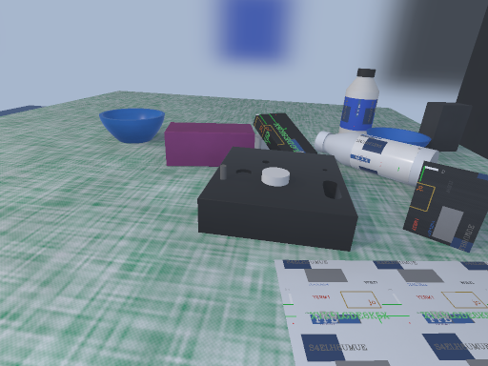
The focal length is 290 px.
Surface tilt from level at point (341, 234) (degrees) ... 90
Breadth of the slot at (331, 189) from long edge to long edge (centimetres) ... 1.4
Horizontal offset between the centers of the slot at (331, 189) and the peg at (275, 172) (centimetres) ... 5.0
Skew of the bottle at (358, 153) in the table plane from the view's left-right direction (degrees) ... 46
